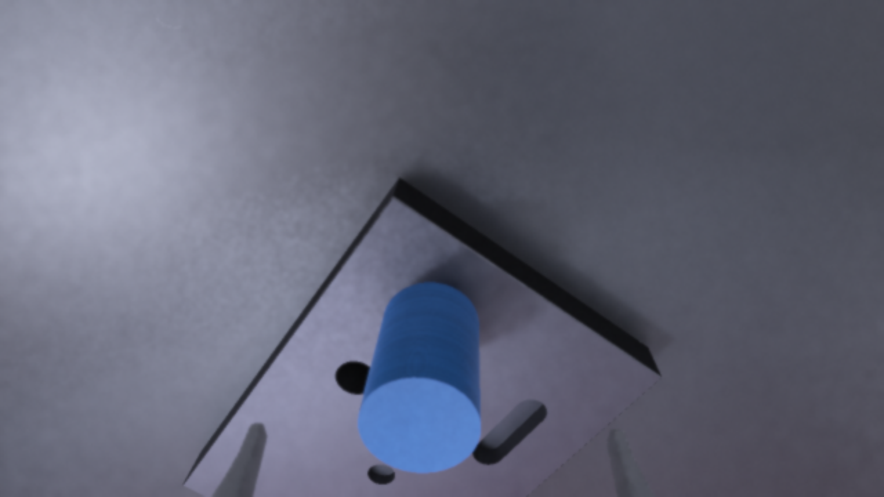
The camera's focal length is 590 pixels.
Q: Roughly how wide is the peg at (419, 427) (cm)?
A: 3
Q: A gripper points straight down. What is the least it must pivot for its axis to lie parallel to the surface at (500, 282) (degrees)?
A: 89
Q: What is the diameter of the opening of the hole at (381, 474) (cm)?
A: 1
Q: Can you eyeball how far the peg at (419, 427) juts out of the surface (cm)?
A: 5
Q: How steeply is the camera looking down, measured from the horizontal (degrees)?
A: 64
